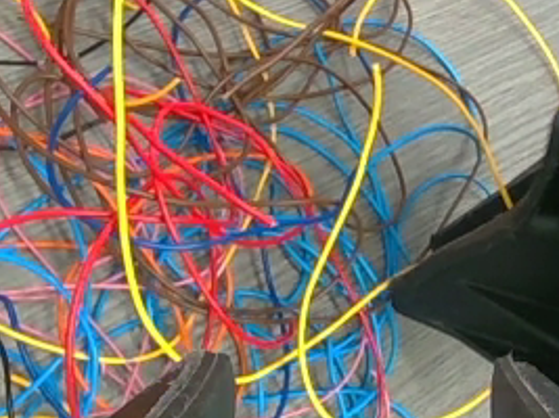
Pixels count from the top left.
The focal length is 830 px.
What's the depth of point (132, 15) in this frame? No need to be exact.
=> 290 millimeters.
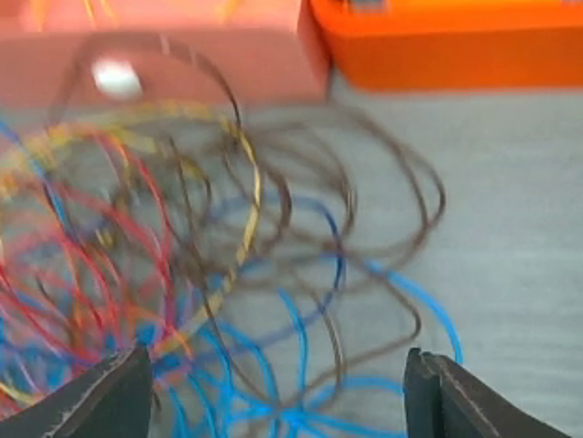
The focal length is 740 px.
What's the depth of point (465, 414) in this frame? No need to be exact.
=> 109 millimeters.
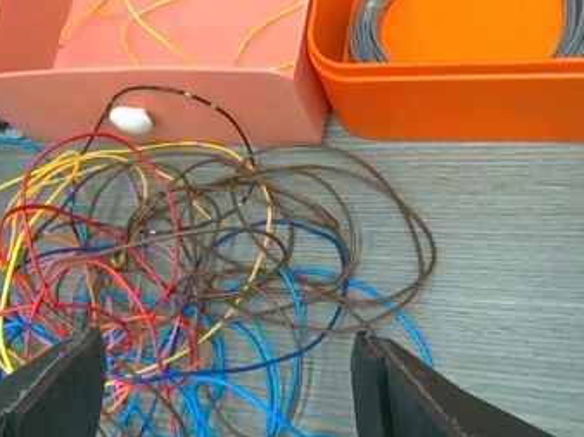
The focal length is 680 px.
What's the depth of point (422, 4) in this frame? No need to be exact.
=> 353 millimeters.
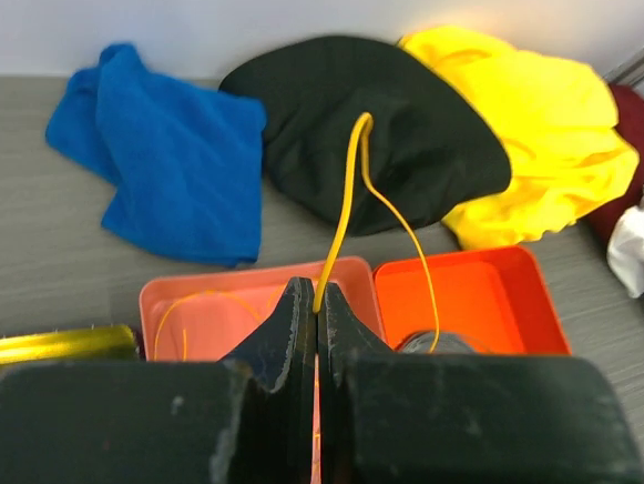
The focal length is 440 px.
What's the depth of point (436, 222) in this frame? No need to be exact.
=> 434 millimeters.
